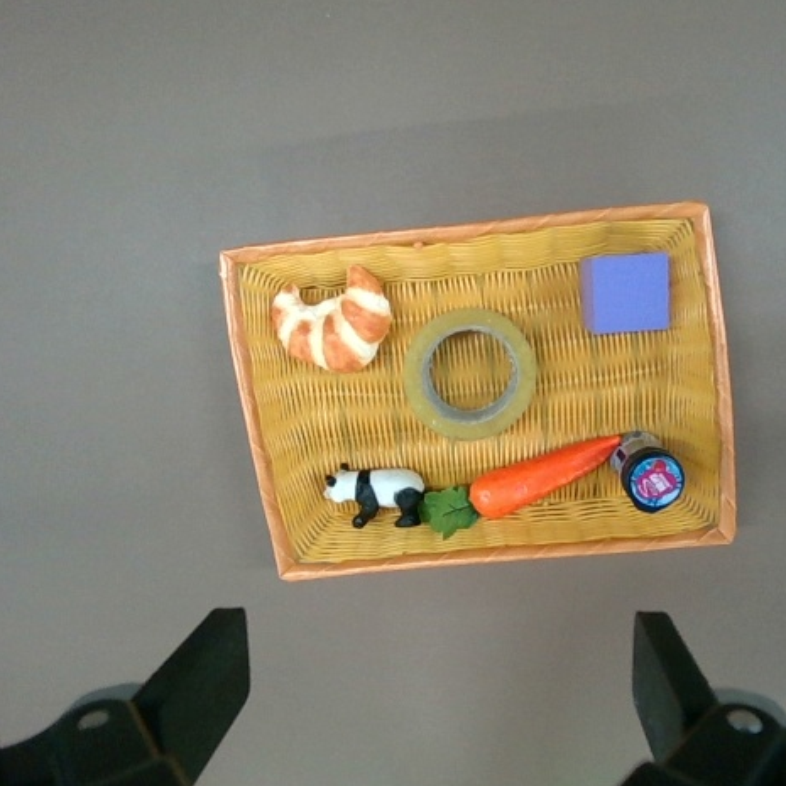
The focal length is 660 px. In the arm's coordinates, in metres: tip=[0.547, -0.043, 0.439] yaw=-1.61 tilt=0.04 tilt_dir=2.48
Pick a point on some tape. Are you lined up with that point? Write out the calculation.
Tape: pixel (472, 372)
Going straight down, the gripper lands at: (480, 420)
Error right in the picture: about -0.007 m
Error up in the picture: about 0.038 m
Picture right, in the arm's axes = (cos(yaw), sin(yaw)) = (cos(-1.61), sin(-1.61)) = (-0.039, -0.999)
Picture up, in the arm's axes = (-sin(yaw), cos(yaw)) = (0.999, -0.039)
Move = error right * picture right + error up * picture up = -0.007 * (-0.039, -0.999) + 0.038 * (0.999, -0.039) = (0.038, 0.006) m
New position = tip + move = (0.547, -0.043) + (0.038, 0.006) = (0.585, -0.037) m
Distance to move = sqrt(0.038^2 + 0.006^2) = 0.038 m
Lined up (within 0.02 m)? 0.038 >= 0.02, so no
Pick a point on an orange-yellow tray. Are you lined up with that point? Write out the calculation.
Orange-yellow tray: pixel (700, 387)
Going straight down, the gripper lands at: (480, 420)
Error right in the picture: about 0.185 m
Error up in the picture: about 0.025 m
Picture right, in the arm's axes = (cos(yaw), sin(yaw)) = (cos(-1.61), sin(-1.61)) = (-0.039, -0.999)
Picture up, in the arm's axes = (-sin(yaw), cos(yaw)) = (0.999, -0.039)
Move = error right * picture right + error up * picture up = 0.185 * (-0.039, -0.999) + 0.025 * (0.999, -0.039) = (0.018, -0.186) m
New position = tip + move = (0.547, -0.043) + (0.018, -0.186) = (0.565, -0.229) m
Distance to move = sqrt(0.018^2 + (-0.186)^2) = 0.187 m
Lined up (within 0.02 m)? 0.187 >= 0.02, so no
